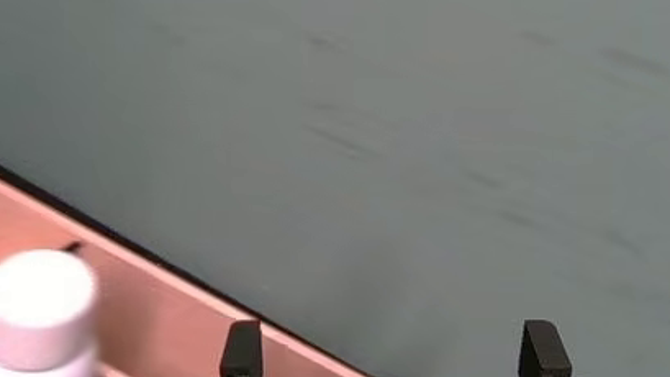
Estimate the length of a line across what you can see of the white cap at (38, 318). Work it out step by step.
Real size ≈ 3.9 cm
Edges: (38, 251), (38, 369)
Size in pixels = 369 - 251 = 118 px
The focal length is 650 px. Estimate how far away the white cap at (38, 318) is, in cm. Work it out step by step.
Distance from the camera = focal length · real size / size in pixels = 650 · 3.9 / 118 = 21.5 cm
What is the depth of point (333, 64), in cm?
42.2
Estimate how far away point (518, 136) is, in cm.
39.4
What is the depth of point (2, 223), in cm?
33.7
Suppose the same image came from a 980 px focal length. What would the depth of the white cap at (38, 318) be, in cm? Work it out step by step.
Distance from the camera = focal length · real size / size in pixels = 980 · 3.9 / 118 = 32.4 cm
